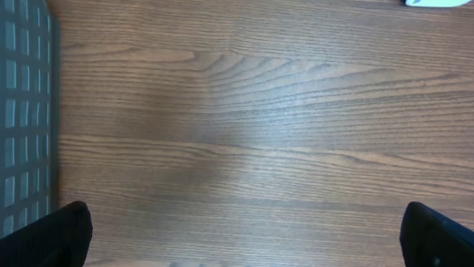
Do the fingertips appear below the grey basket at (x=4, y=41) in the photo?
yes

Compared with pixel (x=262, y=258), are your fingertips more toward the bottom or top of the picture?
top

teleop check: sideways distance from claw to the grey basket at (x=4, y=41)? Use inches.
8.4 to the left

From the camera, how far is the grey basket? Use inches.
10.4

